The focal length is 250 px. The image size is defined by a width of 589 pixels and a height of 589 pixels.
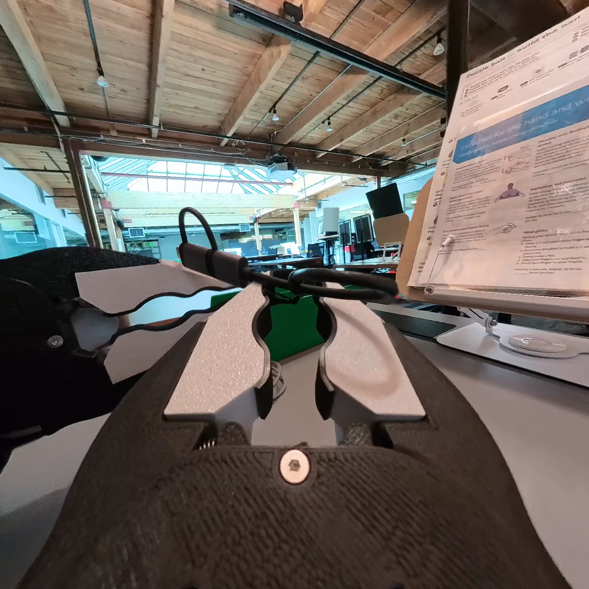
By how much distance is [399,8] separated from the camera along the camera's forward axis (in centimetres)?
278.0

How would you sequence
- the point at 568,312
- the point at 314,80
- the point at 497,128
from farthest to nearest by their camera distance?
the point at 314,80, the point at 497,128, the point at 568,312

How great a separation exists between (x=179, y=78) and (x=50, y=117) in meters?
2.013

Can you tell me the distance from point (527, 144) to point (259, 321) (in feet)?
1.513

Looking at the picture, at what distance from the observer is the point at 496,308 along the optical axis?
30.6 cm

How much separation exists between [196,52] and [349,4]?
1862mm

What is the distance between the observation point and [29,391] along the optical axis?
0.382 ft

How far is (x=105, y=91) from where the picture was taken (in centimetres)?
355.6

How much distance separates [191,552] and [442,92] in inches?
210.65

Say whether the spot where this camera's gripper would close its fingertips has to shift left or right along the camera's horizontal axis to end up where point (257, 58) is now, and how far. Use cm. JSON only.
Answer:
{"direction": "left", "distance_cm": 48.7}

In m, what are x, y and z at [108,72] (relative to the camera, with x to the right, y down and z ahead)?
(-2.424, -2.896, 3.220)

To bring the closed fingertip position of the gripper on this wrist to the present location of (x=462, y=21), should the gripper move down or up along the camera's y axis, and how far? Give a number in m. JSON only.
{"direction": "up", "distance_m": 0.697}

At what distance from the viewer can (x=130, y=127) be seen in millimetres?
4332

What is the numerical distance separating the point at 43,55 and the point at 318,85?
3509 mm

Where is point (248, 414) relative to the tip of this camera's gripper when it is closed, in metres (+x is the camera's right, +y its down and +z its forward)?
(-0.013, 0.049, -0.081)

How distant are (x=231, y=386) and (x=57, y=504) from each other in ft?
0.850

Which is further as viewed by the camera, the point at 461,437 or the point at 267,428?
the point at 267,428

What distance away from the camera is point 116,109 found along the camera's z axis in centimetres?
395.9

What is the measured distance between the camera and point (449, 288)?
34.3 cm

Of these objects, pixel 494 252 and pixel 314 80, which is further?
pixel 314 80

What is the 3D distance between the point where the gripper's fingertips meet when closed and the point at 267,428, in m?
0.193

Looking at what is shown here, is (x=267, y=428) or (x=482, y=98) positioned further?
(x=482, y=98)

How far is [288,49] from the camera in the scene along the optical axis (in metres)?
2.805

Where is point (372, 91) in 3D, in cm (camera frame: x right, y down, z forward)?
(134.9, -350.5, 426.8)

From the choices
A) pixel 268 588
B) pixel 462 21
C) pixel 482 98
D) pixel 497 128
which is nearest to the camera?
pixel 268 588

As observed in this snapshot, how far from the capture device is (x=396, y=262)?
2003mm

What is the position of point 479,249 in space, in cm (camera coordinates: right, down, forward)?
(25.5, -6.1, 34.0)
